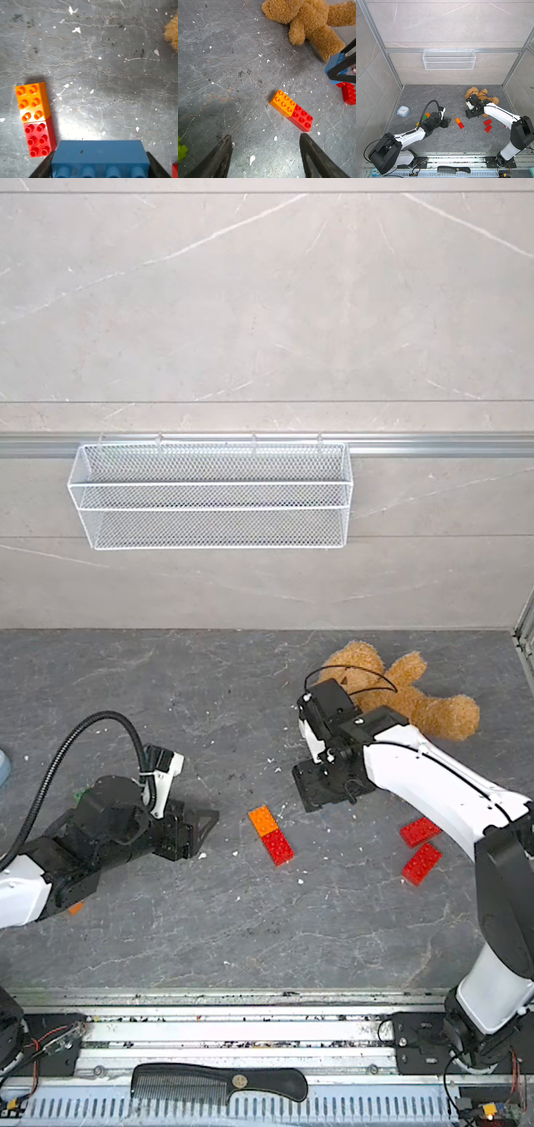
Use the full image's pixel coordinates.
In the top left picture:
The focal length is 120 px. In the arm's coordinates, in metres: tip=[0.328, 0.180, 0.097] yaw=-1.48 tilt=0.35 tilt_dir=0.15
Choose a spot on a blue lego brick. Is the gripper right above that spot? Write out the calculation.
Blue lego brick: at (99, 168)
Where the gripper would land: (103, 157)
Error right in the image ≈ -0.001 m
Error up in the image ≈ 0.008 m, ignoring height (the point only appears below the landing spot because of the viewpoint)
Image right, in the arm's axes = (cos(yaw), sin(yaw)) = (cos(-1.48), sin(-1.48)) = (0.091, -0.996)
Image up, in the arm's axes = (-sin(yaw), cos(yaw)) = (0.996, 0.091)
Move = error right * image right + error up * image up = -0.001 * (0.091, -0.996) + 0.008 * (0.996, 0.091) = (0.008, 0.002) m
New position = tip + move = (0.328, 0.180) + (0.008, 0.002) = (0.336, 0.182) m
Length of the move = sqrt(0.008^2 + 0.002^2) = 0.008 m
Lined up (within 0.02 m)? 0.008 < 0.02, so yes
